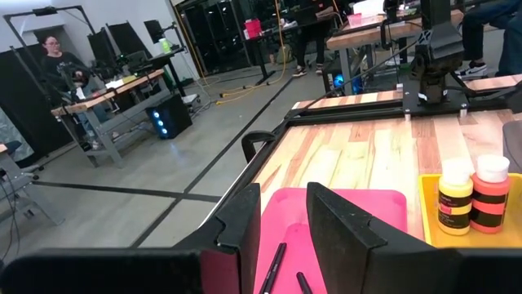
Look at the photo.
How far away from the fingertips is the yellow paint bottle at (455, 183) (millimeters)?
291 millimetres away.
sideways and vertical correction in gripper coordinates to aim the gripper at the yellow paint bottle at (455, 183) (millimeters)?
It's 214 millimetres to the right and 86 millimetres down.
